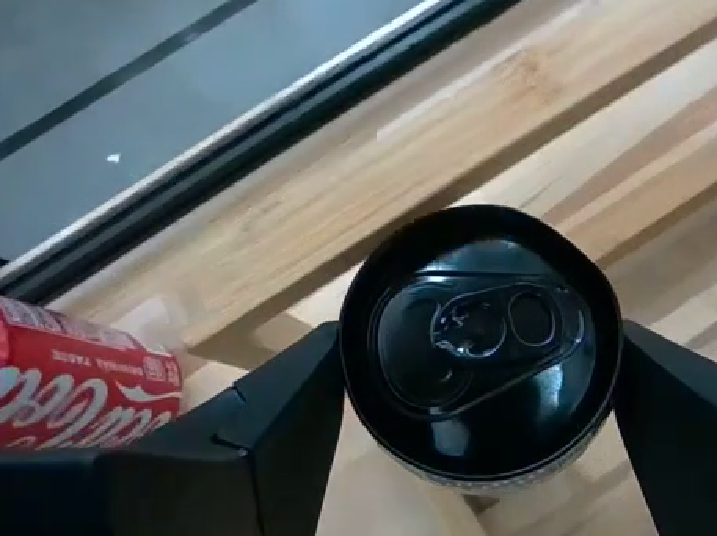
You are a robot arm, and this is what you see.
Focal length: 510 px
- Which is nearer the right edge of the frame, the black-topped can @ (480, 323) or the red can @ (41, 380)?
- The black-topped can.
- Assuming the red can @ (41, 380) and the black-topped can @ (480, 323) were identical in real size, which would cover fewer pixels, the red can @ (41, 380) or the black-topped can @ (480, 323)?
- The red can.
- Would telling the robot to swing its gripper rightward in the camera frame send it away from it or toward it, with respect to the red can @ (41, 380)?
- Away from it.
